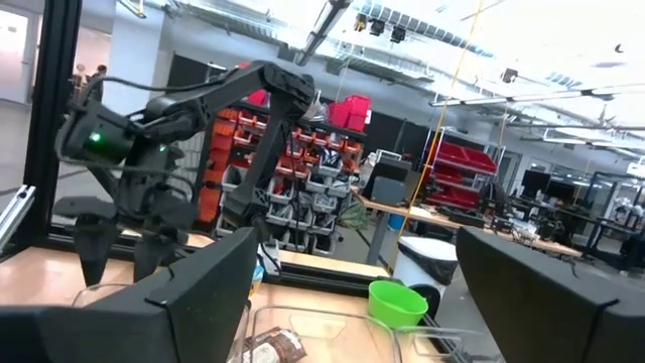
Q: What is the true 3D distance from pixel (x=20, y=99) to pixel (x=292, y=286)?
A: 17.4 ft
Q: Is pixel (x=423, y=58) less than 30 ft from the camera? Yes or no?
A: yes
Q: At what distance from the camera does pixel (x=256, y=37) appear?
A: 15.8 ft
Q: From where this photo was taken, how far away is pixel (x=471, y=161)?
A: 16.0 ft
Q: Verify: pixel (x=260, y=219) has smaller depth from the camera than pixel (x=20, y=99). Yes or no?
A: yes
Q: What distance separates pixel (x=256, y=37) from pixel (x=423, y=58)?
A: 8.1 ft
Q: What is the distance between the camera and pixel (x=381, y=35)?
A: 14.5 ft
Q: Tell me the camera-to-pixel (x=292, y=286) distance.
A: 2.2 ft
